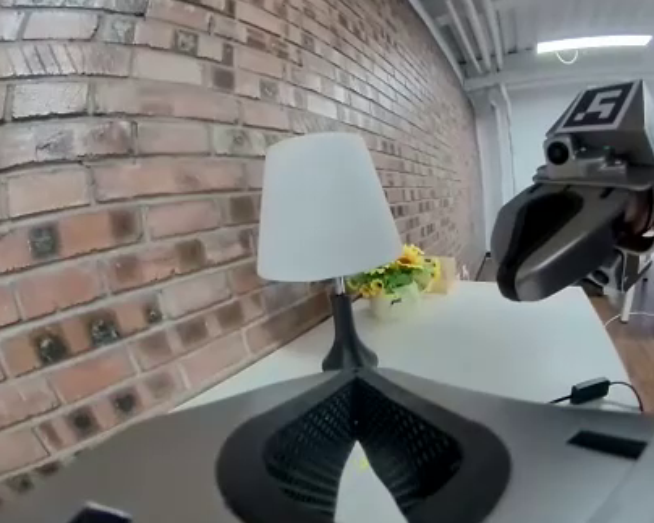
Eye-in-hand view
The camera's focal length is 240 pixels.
<question>Pick the farther one: point column 502, row 347 or point column 164, row 62. Reply in plain English.</question>
<answer>Probably point column 502, row 347.</answer>
<question>Compute the depth of point column 479, row 89 in camera coordinates. Round it. Reply in plain English.</question>
<answer>Approximately 230 centimetres.</answer>
<question>Which is farther out, point column 191, row 70 or point column 297, row 303? Reply in plain English.</question>
<answer>That would be point column 297, row 303.</answer>
